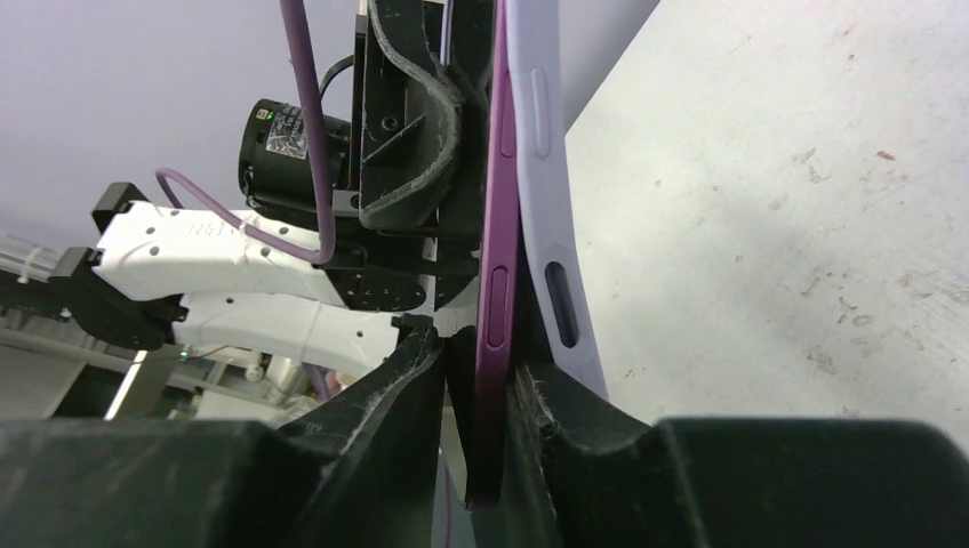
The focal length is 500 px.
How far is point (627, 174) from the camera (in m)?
0.537
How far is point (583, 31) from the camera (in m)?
0.654
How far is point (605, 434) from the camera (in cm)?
7.1
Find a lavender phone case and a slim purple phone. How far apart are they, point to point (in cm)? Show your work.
Lavender phone case: pixel (529, 25), depth ≈ 9.8 cm
Slim purple phone: pixel (499, 248), depth ≈ 10.1 cm
Gap in the image plane ≈ 4.4 cm
Depth gap = 10.1 - 9.8 = 0.3 cm
Distance = √(gap in the image plane² + depth gap²) = √(4.4² + 0.3²) = 4.4 cm
